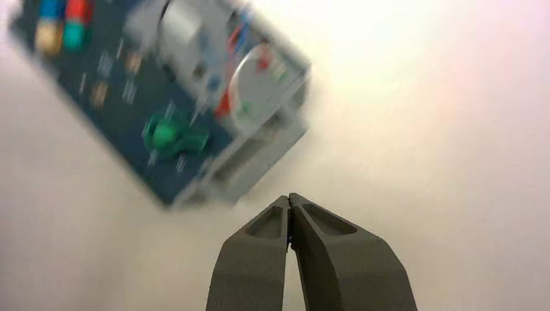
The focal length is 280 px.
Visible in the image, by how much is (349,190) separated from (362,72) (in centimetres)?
16.9

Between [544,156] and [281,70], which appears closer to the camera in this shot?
[281,70]

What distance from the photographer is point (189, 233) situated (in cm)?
36.6

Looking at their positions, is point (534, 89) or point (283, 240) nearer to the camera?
point (283, 240)

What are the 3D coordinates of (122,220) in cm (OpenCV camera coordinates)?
(-20.7, 9.2, 37.5)

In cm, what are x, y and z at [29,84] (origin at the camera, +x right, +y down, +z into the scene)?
(-37.7, -10.8, 42.3)

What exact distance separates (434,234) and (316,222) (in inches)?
12.54

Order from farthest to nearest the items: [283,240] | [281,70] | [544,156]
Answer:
[544,156], [281,70], [283,240]

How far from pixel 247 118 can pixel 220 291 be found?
0.787 feet

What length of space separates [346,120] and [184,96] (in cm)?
21.3

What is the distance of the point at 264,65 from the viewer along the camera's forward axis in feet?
1.008

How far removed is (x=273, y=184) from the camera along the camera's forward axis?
1.216ft

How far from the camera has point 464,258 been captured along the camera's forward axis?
0.338 m

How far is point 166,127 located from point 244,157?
0.288ft

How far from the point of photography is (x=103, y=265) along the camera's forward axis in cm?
36.6

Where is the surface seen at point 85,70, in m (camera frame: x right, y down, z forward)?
(-0.223, -0.100, 0.325)

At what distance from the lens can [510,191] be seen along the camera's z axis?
13.73 inches

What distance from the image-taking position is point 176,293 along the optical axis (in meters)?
0.353

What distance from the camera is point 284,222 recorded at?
0.100m

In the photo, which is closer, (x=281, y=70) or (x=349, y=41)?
(x=281, y=70)

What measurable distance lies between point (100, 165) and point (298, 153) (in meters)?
0.282

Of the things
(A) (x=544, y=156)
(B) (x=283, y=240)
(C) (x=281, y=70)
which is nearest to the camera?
(B) (x=283, y=240)

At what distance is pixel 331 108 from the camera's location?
38.5 centimetres
